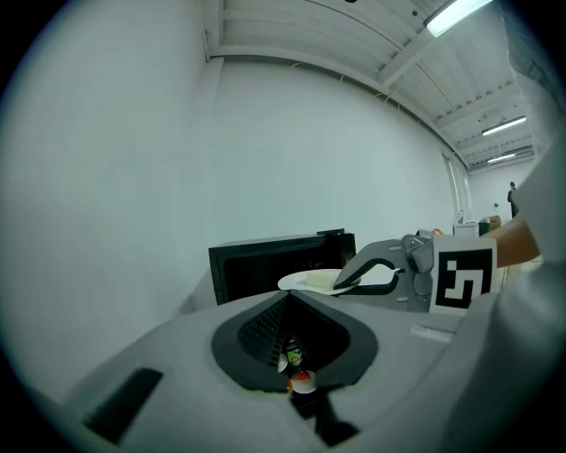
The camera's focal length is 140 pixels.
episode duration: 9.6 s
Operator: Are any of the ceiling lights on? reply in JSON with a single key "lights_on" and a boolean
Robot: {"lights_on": true}
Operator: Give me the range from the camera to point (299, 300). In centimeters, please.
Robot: 9.5
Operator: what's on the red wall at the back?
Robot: The back wall is white, not red, and it looks mostly bare.
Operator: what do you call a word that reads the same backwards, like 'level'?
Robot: It's called a palindrome.
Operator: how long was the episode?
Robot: The episode lasted 9.6 s.
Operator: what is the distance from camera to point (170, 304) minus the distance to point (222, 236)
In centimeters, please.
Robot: -32.0
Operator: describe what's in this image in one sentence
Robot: A fisheye wrist view of a white-walled room shows a dark gripper in front, a black box-like object with an open front, and another gripper with a square marker beside a white plate.
